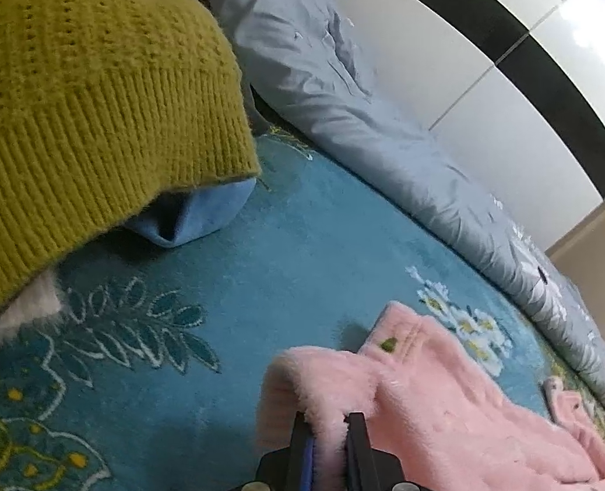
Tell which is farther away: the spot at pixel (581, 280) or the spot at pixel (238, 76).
the spot at pixel (581, 280)

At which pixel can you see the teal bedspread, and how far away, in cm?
(259, 278), 26.7cm

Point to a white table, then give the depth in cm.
I can't find the white table in this picture.

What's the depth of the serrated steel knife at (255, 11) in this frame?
No serrated steel knife in view, so I can't say.

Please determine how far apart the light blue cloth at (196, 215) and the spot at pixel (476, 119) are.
177.8cm

